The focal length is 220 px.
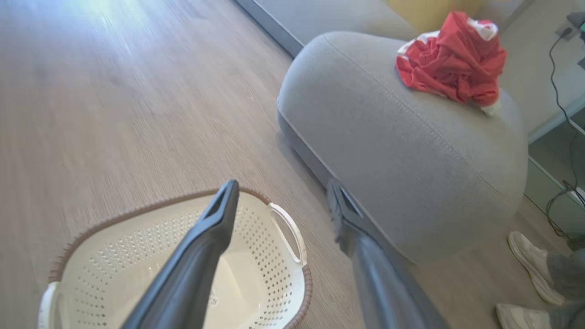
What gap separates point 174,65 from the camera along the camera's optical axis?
2.497 feet

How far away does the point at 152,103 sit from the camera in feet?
2.049

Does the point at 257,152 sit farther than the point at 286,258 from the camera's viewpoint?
Yes

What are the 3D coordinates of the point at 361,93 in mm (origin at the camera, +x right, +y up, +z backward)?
(145, 130, -457)

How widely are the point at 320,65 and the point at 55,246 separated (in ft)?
1.988

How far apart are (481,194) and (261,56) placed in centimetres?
95.3

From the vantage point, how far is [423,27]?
1.079 meters

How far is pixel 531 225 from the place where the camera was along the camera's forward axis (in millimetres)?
1024

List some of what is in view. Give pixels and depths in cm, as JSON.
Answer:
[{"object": "seat", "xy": [411, 150], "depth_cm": 41.7}]

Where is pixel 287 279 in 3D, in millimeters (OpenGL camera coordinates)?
(-5, -207, -373)

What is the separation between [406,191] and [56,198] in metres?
0.668

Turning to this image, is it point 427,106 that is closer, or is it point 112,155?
point 427,106

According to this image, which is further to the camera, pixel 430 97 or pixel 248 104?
pixel 248 104

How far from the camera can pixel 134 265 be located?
35.9 cm

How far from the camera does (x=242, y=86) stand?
0.832 m

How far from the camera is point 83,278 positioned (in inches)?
10.50

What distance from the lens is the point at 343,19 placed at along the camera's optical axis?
819mm

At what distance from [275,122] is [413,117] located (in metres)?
0.463
